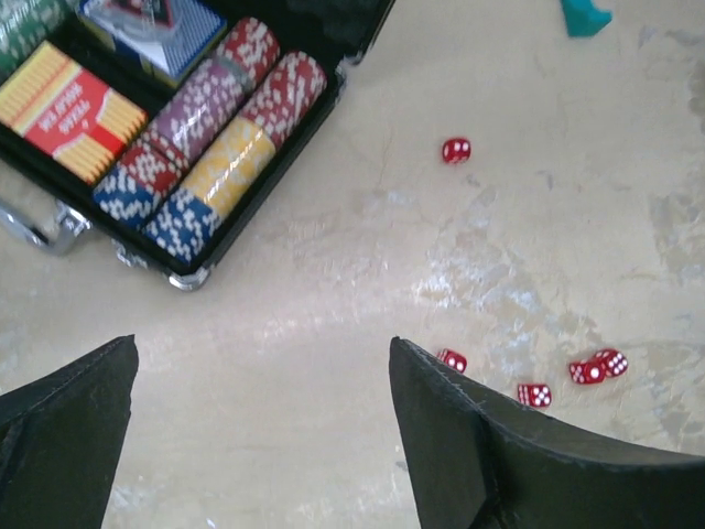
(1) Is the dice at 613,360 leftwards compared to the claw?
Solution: no
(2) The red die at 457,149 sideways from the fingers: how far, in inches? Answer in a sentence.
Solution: Compared with the fingertips, the red die at 457,149 sits off to the side by 5.8 in to the right.
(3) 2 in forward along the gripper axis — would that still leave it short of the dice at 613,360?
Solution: yes
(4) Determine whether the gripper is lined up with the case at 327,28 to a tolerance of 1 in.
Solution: no
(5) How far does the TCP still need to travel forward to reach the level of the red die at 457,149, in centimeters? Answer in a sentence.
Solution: Along where the gripper points, the separation between its tips and the red die at 457,149 is 24.7 cm.
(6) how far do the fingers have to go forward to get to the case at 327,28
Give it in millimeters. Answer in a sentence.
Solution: Measured along the approach axis, the fingertips are short of the case at 327,28 by 289 mm.
